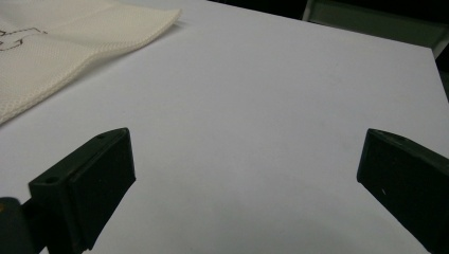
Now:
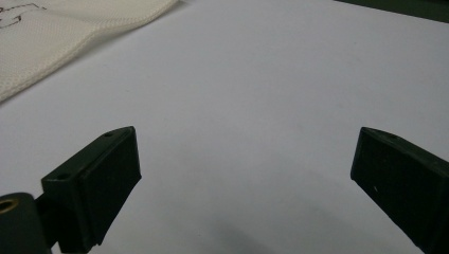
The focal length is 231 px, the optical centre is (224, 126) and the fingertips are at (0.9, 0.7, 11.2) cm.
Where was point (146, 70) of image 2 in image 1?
[143, 92]
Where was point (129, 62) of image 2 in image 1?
[126, 84]
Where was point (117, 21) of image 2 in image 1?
[114, 45]
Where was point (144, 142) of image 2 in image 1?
[139, 160]
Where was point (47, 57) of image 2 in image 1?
[47, 80]
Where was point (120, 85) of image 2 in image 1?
[117, 106]
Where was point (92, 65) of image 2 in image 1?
[91, 87]
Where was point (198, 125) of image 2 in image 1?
[191, 144]
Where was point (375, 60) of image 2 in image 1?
[355, 81]
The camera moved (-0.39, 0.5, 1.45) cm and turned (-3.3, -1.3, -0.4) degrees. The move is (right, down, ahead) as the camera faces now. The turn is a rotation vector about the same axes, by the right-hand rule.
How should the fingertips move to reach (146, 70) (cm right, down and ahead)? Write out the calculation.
Same point in image 1: (143, 92)
Lens distortion: small
Without the rotation = (143, 92) rotated by (3.3, 1.3, 0.4) degrees = (148, 78)
Parallax in y = 78 - 70 = 8 px, too small to triangulate
Depth by eye ≈ 23.4 cm
Right of the camera = (x - centre x) × depth / focal length = (146 - 224) × 23.4 / 231 = -7.9 cm
Down from the camera = (y - centre y) × depth / focal length = (70 - 126) × 23.4 / 231 = -5.7 cm
From the fingertips = (right, down, depth) - fingertips = (-7.9, -5.7, 23.4) - (0.9, 0.7, 11.2) = (-8.8, -6.4, 12.2) cm
Would closing now pinch that exact spot? no
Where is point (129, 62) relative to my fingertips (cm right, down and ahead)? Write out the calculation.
Same point in image 1: (126, 84)
Lens distortion: small
Without the rotation = (126, 84) rotated by (3.3, 1.3, 0.4) degrees = (131, 70)
Parallax in y = 70 - 62 = 8 px, too small to triangulate
Depth by eye ≈ 24.2 cm
Right of the camera = (x - centre x) × depth / focal length = (129 - 224) × 24.2 / 231 = -10.0 cm
Down from the camera = (y - centre y) × depth / focal length = (62 - 126) × 24.2 / 231 = -6.7 cm
From the fingertips = (right, down, depth) - fingertips = (-10.0, -6.7, 24.2) - (0.9, 0.7, 11.2) = (-10.9, -7.4, 13.0) cm
Would closing now pinch that exact spot? no
